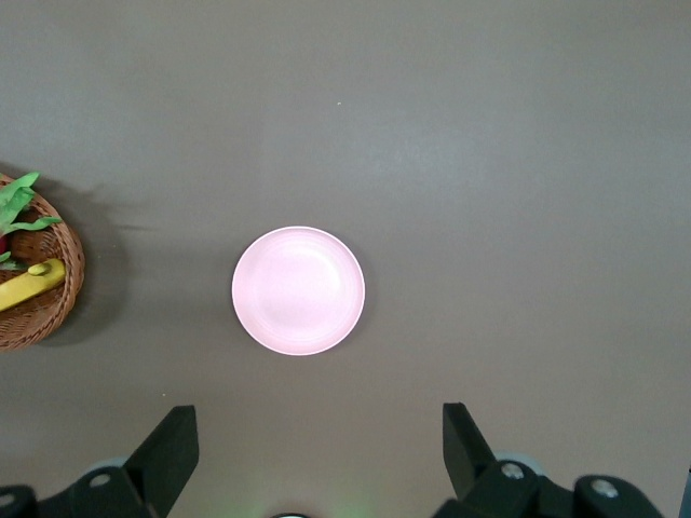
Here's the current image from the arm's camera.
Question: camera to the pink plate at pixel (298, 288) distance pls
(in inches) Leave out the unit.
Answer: 25.2

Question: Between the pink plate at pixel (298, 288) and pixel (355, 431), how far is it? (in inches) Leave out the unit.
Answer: 10.2

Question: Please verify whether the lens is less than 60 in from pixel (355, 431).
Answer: Yes

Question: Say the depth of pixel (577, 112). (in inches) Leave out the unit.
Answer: 24.6

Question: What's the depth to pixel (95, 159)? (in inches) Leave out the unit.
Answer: 23.9

